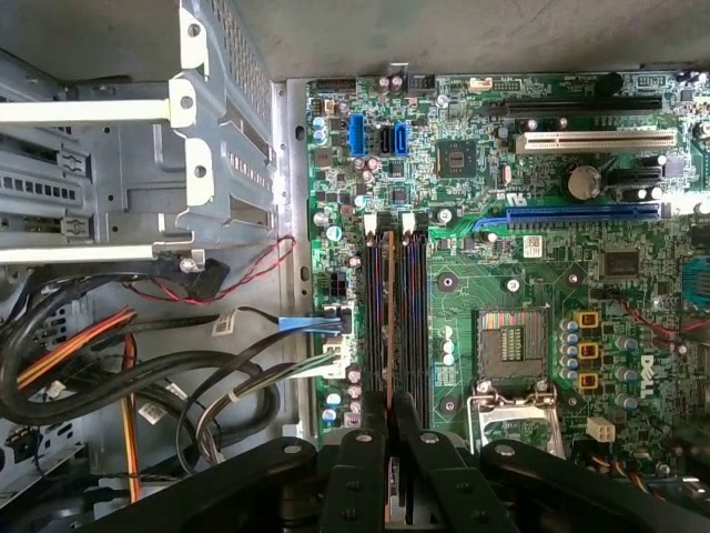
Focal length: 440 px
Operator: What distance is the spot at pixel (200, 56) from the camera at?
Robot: around 4.4 inches
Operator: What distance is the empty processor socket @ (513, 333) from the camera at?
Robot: around 10.3 inches
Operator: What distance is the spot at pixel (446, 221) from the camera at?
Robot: around 10.1 inches
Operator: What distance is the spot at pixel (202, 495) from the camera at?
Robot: around 3.4 inches
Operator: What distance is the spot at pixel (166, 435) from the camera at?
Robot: around 10.9 inches
